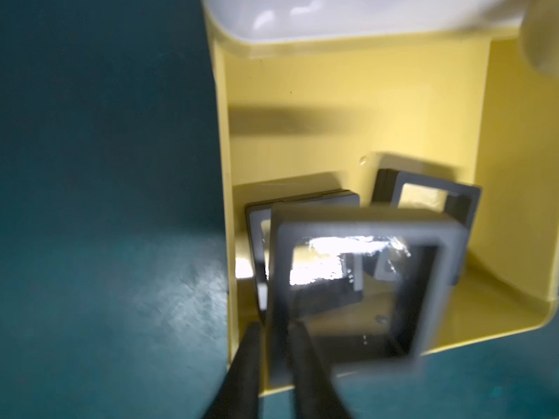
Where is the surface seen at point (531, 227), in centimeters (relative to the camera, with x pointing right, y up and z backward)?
(15.8, -1.0, -14.9)

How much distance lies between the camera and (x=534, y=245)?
14.9 cm

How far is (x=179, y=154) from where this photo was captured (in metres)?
0.139

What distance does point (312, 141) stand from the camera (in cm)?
15.1

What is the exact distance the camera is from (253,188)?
149 mm

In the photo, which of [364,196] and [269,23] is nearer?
[269,23]

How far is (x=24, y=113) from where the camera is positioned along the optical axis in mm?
120

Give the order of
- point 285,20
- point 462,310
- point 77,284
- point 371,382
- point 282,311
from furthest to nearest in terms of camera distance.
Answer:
point 371,382 > point 462,310 > point 77,284 > point 282,311 > point 285,20

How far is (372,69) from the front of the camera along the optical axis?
0.493ft

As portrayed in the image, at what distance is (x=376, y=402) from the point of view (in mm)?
205

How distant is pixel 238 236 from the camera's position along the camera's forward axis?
15.2 centimetres

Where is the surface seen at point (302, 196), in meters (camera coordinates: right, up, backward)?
(0.015, 0.008, -0.155)

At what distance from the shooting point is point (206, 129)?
0.460ft

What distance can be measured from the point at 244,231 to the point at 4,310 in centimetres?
14.0

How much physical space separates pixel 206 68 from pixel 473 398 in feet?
1.126

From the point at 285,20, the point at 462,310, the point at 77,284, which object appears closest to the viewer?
the point at 285,20

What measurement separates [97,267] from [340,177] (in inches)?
6.26

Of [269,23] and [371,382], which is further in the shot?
[371,382]

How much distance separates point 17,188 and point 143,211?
63mm

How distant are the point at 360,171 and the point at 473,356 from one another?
0.202m

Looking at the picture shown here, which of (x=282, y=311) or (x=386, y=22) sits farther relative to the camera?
(x=282, y=311)

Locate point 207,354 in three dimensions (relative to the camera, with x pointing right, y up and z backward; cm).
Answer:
(-4.9, -9.3, -16.4)

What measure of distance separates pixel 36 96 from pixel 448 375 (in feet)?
1.158
